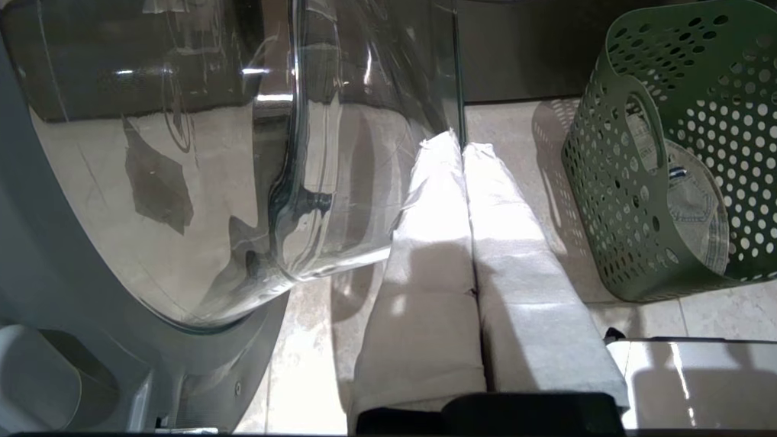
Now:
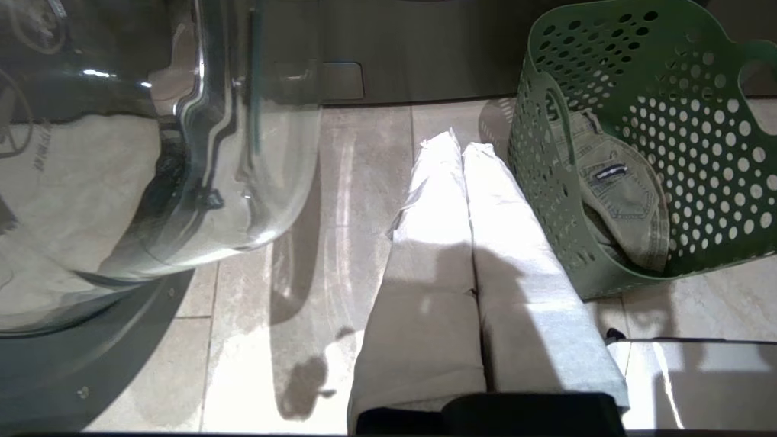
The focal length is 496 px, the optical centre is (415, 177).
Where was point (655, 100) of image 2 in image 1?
[716, 104]
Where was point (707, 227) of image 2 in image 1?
[773, 231]
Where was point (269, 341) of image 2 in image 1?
[331, 338]
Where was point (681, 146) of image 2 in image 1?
[745, 150]
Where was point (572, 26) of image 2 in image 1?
[643, 29]
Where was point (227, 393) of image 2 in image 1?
[291, 390]
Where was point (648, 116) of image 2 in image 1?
[707, 119]
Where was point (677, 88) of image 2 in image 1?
[742, 93]
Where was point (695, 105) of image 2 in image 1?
[763, 109]
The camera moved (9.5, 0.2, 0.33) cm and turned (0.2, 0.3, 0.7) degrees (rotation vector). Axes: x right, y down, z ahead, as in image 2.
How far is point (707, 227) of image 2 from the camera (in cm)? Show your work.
Match in image 1: (773, 231)
Lens distortion: small
Corrected for the turn = (773, 231) rotated by (-0.2, -0.3, -0.7) degrees = (770, 228)
Shift in x = 770 − 707 = 63 px
Pixels from centre = 770 − 415 = 355 px
Depth = (focal length × move right − pixels from centre × move ahead) ÷ shift = (496 × 9.5 − 355 × 0.33) ÷ 63 = (4712 − 117.15) ÷ 63 = 4594.85 ÷ 63 = 72.9 cm
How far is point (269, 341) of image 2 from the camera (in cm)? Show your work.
Match in image 1: (331, 338)
Lens distortion: small
Corrected for the turn = (331, 338) rotated by (-0.2, -0.3, -0.7) degrees = (330, 341)
Shift in x = 330 − 269 = 61 px
Pixels from centre = 330 − 415 = -85 px
Depth = (focal length × move right − pixels from centre × move ahead) ÷ shift = (496 × 9.5 − (-85) × 0.33) ÷ 61 = (4712 − (-28.05)) ÷ 61 = 4740.05 ÷ 61 = 77.7 cm
